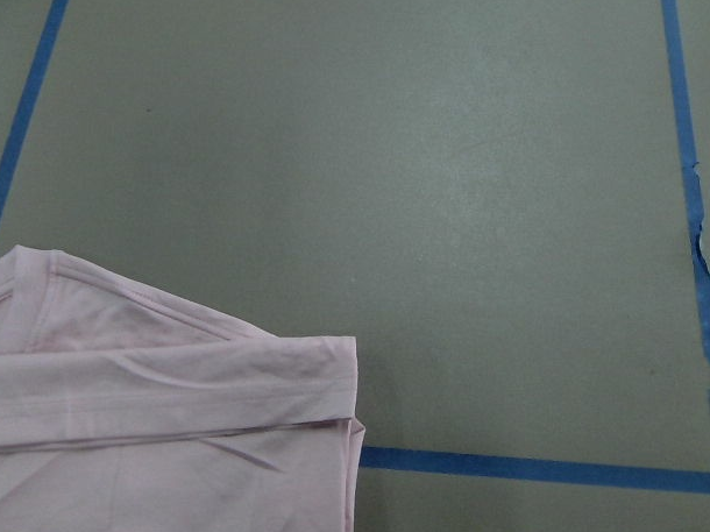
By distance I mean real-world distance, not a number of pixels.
Determine the distance from the spot at <312, 6> to the spot at <175, 120>.
=> 5 inches
Now determine: the spot at <501, 263> or the spot at <594, 506>, which is farther from the camera?
=> the spot at <501, 263>
How far apart, point to point, are the spot at <86, 264> and the spot at <174, 304>?
=> 2 inches
